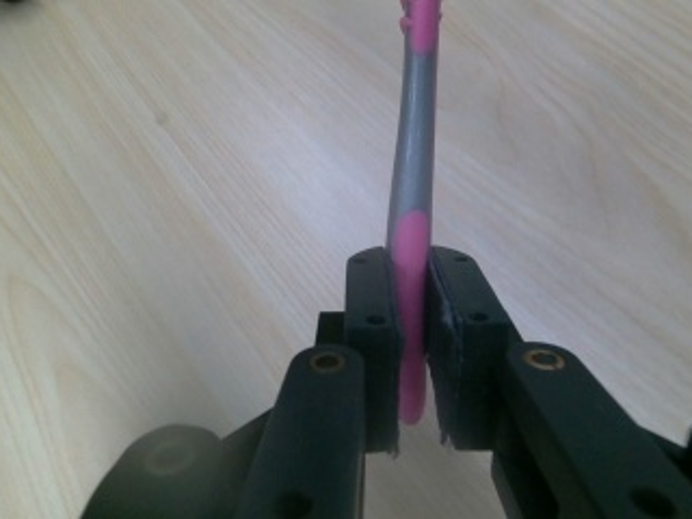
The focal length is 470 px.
[request] From the toothbrush at (409, 260), how far is pixel (351, 431)? (in m) Answer in JSON.
[reply] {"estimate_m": 0.045}
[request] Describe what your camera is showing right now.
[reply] A black two-fingered gripper is holding a slim pink and grey handle, probably a toothbrush, above a pale wood-grain surface.
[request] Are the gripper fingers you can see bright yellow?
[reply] No, they're black.
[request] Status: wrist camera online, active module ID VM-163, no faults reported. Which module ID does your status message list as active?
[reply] VM-163
[request] Report the depth value at the toothbrush at (409, 260). (in m) Answer in JSON.
[reply] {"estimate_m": 0.095}
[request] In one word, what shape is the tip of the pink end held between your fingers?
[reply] Rounded
[request] Is the distance from the camera to pixel (660, 141) smaller than the distance from the camera to pixel (468, 314)? Answer in JSON.
[reply] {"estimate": false}
[request] Distance from camera: which is greater, pixel (541, 310) or pixel (351, 431)? Answer in JSON.
[reply] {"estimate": "pixel (541, 310)"}
